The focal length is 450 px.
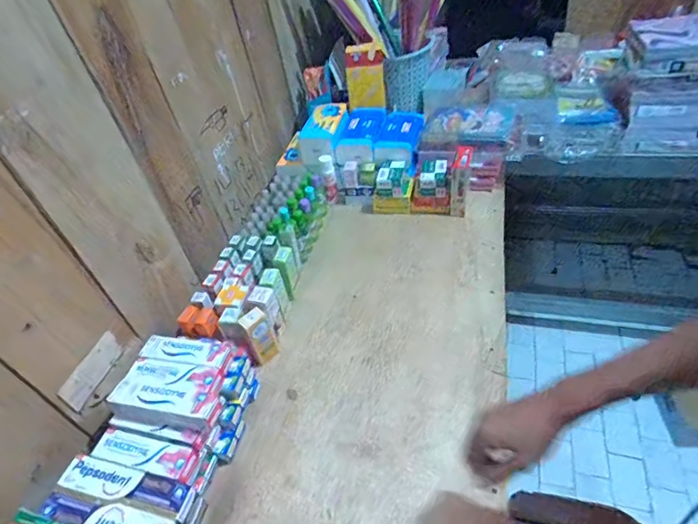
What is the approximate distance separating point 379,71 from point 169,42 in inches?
24.46

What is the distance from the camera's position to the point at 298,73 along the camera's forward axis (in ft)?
4.70

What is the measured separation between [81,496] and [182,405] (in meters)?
0.17

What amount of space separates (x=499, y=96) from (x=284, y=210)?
70.5cm

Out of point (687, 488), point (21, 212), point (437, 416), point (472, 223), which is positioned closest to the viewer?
point (21, 212)

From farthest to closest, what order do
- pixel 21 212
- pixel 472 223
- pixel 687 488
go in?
pixel 687 488, pixel 472 223, pixel 21 212

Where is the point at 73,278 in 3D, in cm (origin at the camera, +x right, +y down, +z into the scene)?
(-44.3, 2.7, 71.7)

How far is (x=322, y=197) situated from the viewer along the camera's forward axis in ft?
3.76

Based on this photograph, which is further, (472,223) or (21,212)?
(472,223)

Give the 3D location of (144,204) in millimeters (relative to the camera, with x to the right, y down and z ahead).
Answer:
(-383, -108, 838)

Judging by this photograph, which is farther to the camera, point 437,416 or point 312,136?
point 312,136

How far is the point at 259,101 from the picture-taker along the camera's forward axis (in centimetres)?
126.5

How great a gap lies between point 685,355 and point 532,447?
0.18 meters

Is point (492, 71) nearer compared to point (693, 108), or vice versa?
point (693, 108)

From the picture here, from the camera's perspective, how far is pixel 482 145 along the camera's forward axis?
1.13 meters

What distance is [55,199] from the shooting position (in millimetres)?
667

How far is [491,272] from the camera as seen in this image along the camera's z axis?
982mm

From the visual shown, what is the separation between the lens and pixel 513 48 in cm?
144.6

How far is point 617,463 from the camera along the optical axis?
1.42 meters

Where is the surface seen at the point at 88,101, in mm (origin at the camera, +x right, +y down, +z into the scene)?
(-417, -257, 709)

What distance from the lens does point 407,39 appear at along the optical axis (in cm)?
131.7

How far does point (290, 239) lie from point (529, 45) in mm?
1030

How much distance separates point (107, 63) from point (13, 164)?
248 millimetres
